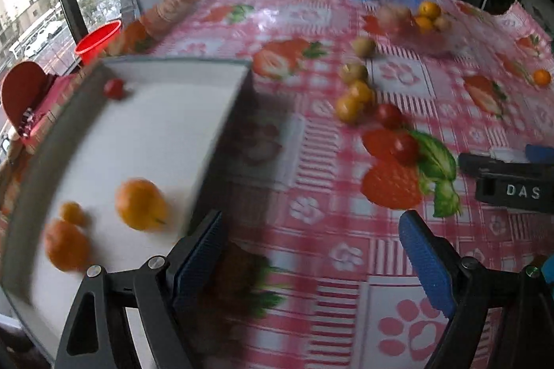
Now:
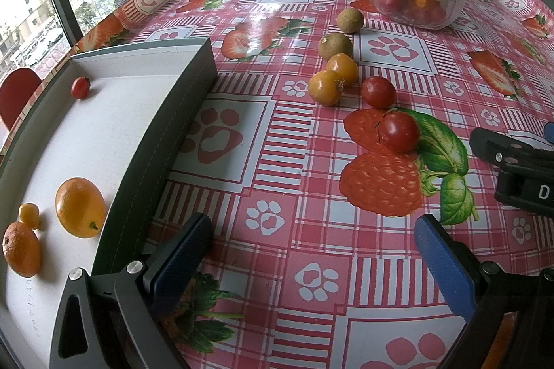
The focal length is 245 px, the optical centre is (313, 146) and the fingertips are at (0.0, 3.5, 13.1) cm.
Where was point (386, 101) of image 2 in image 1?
[395, 124]
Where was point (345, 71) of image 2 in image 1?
[363, 97]
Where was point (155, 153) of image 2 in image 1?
[213, 159]
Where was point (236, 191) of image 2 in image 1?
[281, 190]
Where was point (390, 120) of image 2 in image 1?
[397, 138]
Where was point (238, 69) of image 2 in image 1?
[271, 87]
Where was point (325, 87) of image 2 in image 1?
[349, 111]
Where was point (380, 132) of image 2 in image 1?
[389, 147]
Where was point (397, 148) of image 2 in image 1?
[402, 160]
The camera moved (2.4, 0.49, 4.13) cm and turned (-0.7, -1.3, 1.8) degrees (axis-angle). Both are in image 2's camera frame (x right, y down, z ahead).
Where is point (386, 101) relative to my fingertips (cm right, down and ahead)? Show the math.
In image 1: (395, 124)
Lens distortion: too large to triangulate
Depth by eye ≈ 15.1 cm
Right of the camera ≈ 4.7 cm
Down from the camera ≈ -2.9 cm
Offset = (right, down, depth) − fingertips = (4.7, -2.9, 15.1) − (0.0, 3.5, 13.1) = (4.7, -6.4, 2.0) cm
Between the fingers? no
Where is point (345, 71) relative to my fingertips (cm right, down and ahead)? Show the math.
In image 1: (363, 97)
Lens distortion: small
Corrected for the turn = (363, 97) rotated by (0.7, 1.3, -1.8) degrees = (367, 92)
Shift in x = 367 − 345 = 22 px
Pixels from centre = 367 − 313 = 54 px
Depth = (focal length × move right − pixels from centre × move ahead) / shift = (245 × 2.4 − 54 × 4.13) / 22 = (588 − 223.02) / 22 = 364.98 / 22 = 16.6 cm
Right of the camera ≈ 2.3 cm
Down from the camera ≈ -5.3 cm
Offset = (right, down, depth) − fingertips = (2.3, -5.3, 16.6) − (0.0, 3.5, 13.1) = (2.3, -8.8, 3.5) cm
Between the fingers? no
